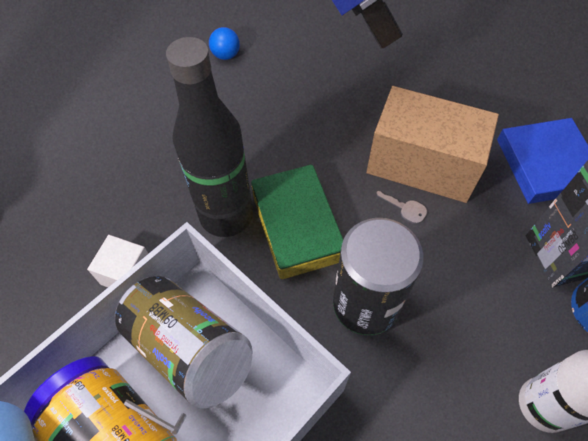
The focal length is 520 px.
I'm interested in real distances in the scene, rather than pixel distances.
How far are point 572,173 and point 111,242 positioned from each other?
49.6cm

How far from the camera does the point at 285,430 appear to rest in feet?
1.513

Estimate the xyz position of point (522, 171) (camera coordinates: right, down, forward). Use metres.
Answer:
(0.254, -0.054, 0.577)

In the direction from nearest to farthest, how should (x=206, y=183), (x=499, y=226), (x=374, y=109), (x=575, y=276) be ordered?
(x=206, y=183)
(x=575, y=276)
(x=499, y=226)
(x=374, y=109)

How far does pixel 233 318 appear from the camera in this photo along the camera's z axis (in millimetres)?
512

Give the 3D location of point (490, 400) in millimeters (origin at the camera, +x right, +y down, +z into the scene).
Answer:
(180, 165, 475)

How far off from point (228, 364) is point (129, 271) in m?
0.126

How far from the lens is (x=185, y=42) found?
1.239 feet

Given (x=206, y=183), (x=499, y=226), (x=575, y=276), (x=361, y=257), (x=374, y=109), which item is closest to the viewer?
(x=361, y=257)

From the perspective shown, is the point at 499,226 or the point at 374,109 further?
the point at 374,109

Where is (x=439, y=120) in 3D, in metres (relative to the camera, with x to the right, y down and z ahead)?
(0.151, -0.104, 0.542)

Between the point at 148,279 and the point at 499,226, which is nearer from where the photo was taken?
the point at 148,279

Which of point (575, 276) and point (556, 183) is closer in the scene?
point (575, 276)

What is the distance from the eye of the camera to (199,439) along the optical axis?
45.8 centimetres

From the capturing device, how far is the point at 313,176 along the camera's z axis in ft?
1.836

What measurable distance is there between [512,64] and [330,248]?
1.248ft

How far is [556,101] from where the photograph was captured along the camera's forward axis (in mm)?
651

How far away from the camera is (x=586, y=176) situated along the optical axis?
44.3 centimetres

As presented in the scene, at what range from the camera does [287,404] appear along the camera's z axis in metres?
0.472

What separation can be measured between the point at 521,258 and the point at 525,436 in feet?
0.580

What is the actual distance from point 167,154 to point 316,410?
1.153 ft

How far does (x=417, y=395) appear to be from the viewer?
478mm

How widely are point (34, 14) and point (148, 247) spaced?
425 millimetres
